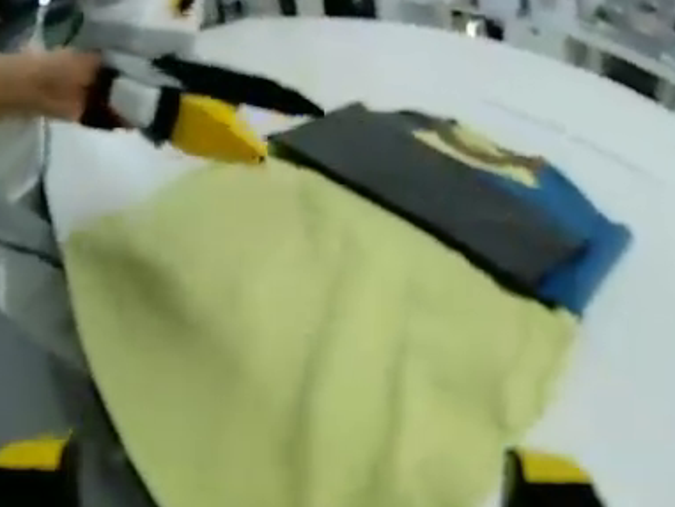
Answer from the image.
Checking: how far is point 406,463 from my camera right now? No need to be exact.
15 cm.

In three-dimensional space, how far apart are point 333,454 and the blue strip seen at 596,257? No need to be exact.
23 cm.

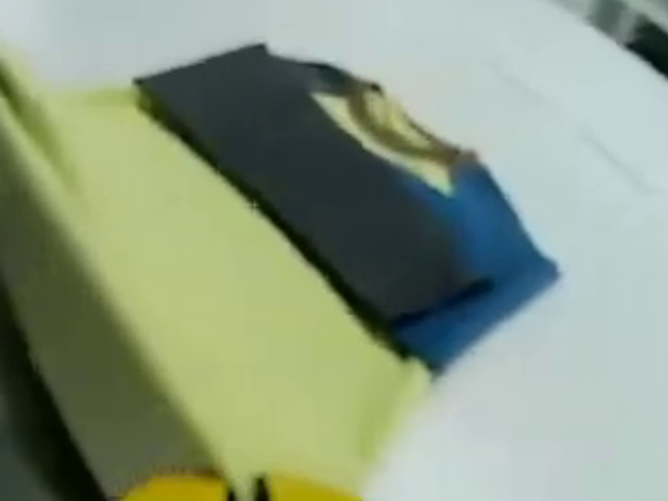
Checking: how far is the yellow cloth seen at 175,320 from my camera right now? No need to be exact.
22 cm.

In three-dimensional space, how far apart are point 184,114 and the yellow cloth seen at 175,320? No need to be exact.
19 cm.

